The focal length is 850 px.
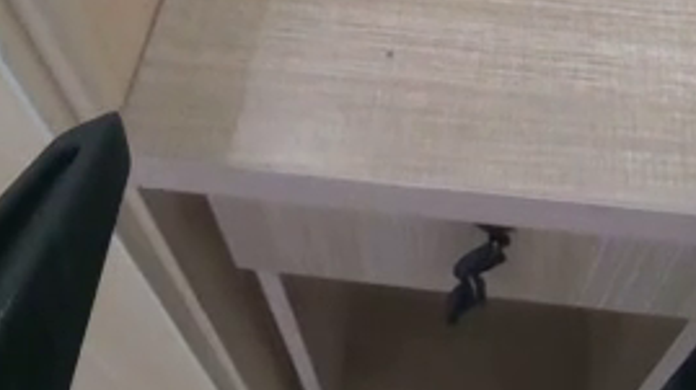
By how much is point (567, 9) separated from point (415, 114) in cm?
9.0

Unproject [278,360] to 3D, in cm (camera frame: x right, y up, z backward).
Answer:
(-6.1, -13.9, -71.1)

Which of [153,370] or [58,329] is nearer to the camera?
[58,329]

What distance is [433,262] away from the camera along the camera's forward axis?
0.411 m

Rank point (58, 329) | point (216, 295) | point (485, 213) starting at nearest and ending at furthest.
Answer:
point (58, 329), point (485, 213), point (216, 295)

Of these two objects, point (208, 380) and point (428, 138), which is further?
point (208, 380)

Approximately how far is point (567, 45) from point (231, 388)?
1.220ft

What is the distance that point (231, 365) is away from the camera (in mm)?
588

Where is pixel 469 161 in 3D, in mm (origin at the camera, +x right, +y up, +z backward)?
(48, 14, -337)

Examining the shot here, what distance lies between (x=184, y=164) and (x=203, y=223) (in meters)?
0.124

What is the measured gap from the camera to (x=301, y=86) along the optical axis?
1.180 ft

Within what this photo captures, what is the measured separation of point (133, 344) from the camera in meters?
0.524

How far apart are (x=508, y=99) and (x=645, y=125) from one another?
5.7cm

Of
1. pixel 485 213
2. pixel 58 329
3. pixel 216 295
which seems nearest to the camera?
pixel 58 329

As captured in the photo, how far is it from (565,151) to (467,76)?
0.176 ft

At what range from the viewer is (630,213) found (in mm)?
326

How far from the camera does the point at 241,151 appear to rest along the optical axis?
34.6 cm

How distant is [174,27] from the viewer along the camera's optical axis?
1.245 feet

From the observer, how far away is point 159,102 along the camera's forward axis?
14.18 inches

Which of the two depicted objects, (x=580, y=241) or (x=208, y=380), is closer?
(x=580, y=241)

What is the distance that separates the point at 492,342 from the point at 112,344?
1.459ft

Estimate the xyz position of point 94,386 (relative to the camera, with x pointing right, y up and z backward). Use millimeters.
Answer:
(-187, -139, -617)

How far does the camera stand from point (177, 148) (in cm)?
34.9
